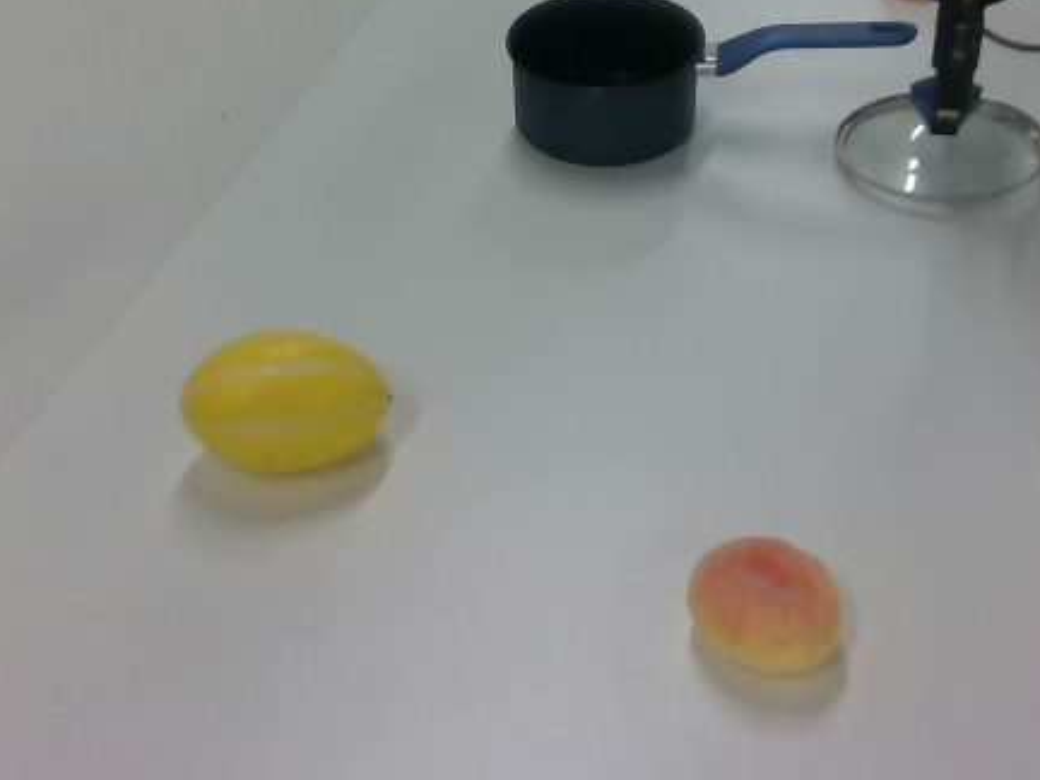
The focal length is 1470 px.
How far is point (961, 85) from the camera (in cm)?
111.8
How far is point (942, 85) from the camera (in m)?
1.123
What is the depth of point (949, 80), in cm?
111.7
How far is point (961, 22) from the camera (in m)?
1.113
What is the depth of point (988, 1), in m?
1.099
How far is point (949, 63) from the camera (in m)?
1.104
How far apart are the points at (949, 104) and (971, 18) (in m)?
0.070
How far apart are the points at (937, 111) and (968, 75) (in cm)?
7.1
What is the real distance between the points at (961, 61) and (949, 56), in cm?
0.9
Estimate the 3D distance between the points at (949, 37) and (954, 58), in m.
0.026
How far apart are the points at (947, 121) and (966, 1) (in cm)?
11.2
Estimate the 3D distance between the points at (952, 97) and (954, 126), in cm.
4.2
